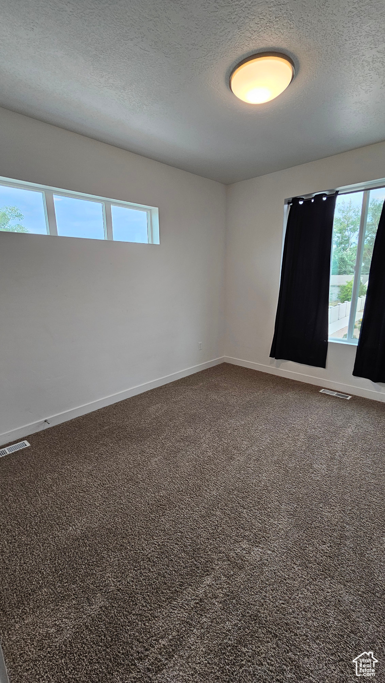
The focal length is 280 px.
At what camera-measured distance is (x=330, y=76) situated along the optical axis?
5.87 feet

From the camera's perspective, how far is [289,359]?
3812 millimetres

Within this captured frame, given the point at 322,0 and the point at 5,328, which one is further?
the point at 5,328

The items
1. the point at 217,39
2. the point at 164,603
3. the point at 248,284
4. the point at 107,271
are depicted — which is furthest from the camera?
the point at 248,284

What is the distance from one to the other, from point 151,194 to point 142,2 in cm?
188

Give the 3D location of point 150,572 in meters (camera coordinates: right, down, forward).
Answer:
(-0.21, 1.13, 1.36)

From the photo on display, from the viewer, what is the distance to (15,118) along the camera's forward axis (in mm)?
2172

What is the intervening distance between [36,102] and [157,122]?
900mm

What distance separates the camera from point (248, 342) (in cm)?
427

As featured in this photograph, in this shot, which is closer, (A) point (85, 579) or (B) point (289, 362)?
(A) point (85, 579)

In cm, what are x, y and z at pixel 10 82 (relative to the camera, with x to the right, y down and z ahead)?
(-120, -170, 183)

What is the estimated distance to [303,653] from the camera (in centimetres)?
106

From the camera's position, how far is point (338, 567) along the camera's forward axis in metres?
1.39

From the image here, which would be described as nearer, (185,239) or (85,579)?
(85,579)

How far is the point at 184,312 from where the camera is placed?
3.80 metres

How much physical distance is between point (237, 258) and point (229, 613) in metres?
3.83

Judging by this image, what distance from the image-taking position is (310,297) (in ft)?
11.4

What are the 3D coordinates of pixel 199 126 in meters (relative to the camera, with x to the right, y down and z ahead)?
(0.06, -1.85, 2.39)

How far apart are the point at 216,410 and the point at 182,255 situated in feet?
6.54

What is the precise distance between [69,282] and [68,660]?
2.47 metres

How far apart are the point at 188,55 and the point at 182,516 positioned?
2.72 metres

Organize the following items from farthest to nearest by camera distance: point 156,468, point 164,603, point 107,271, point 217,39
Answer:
point 107,271
point 156,468
point 217,39
point 164,603

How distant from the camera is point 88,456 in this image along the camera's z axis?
225 centimetres
